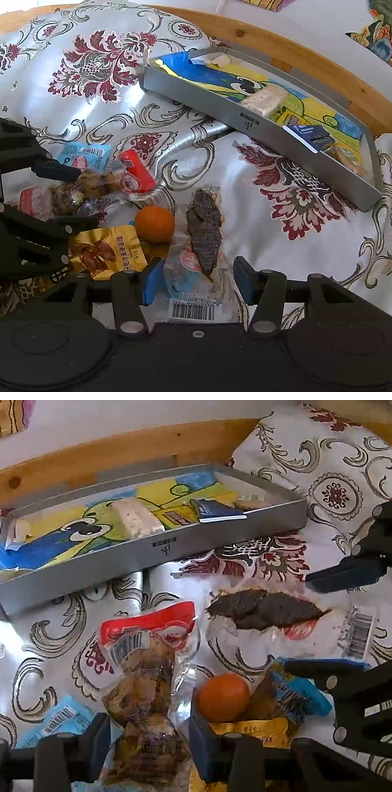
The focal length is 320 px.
Prompt: Between the grey tray at (147, 550) and pixel (10, 440), what's closest to the camera?
A) pixel (10, 440)
B) the grey tray at (147, 550)
Response: B

Prompt: How far off is the grey tray at (147, 550) from pixel (10, 440)?
A) 39.1 centimetres
B) 55.5 centimetres
Response: A

Prompt: Can you measure pixel (332, 622) to pixel (319, 618)?
Response: 0.9 centimetres

Prompt: What is the depth value of pixel (319, 618)?
A) 19.1 centimetres
B) 37.8 centimetres
Response: A

Prompt: Measure how much further back pixel (348, 419) is relative to pixel (91, 638).
A) 7.3 centimetres
B) 11.1 centimetres
C) 16.8 centimetres
Response: C

